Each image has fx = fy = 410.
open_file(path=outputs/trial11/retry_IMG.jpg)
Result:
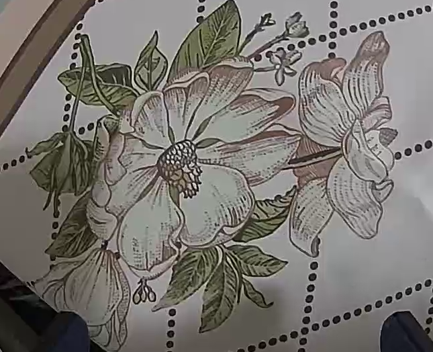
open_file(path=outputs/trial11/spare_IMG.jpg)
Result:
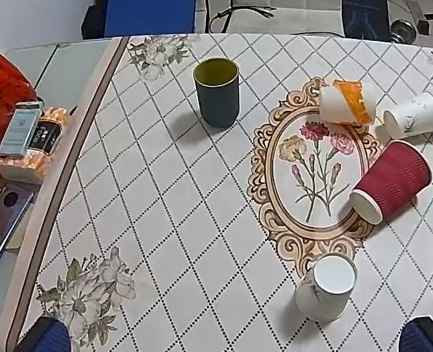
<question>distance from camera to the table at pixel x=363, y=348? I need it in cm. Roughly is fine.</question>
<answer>48 centimeters</answer>
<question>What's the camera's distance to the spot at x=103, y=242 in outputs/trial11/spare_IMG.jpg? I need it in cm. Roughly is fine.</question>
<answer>61 centimeters</answer>
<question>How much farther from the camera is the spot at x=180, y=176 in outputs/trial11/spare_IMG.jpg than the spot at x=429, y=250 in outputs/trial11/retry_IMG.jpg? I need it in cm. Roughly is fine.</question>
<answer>51 centimeters</answer>
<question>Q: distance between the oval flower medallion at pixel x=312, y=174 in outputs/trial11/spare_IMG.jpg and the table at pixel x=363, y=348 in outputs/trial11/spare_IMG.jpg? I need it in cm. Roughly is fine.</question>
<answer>28 centimeters</answer>
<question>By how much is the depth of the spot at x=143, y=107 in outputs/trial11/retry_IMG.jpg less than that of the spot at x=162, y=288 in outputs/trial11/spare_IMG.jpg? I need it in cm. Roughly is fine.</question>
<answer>38 centimeters</answer>
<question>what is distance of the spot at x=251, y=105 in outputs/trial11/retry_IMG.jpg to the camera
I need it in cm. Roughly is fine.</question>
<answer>17 centimeters</answer>
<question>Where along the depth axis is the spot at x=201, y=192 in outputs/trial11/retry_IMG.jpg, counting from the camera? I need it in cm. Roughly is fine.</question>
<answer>17 centimeters</answer>
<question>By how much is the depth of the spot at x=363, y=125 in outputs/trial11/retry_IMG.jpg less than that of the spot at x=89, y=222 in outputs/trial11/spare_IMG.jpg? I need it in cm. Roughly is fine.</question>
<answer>47 centimeters</answer>
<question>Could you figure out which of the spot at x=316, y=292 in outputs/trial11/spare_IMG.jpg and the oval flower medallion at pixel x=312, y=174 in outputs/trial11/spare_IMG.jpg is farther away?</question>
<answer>The oval flower medallion at pixel x=312, y=174 in outputs/trial11/spare_IMG.jpg</answer>
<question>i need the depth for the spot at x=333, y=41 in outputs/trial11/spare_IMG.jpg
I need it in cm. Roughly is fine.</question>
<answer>84 centimeters</answer>
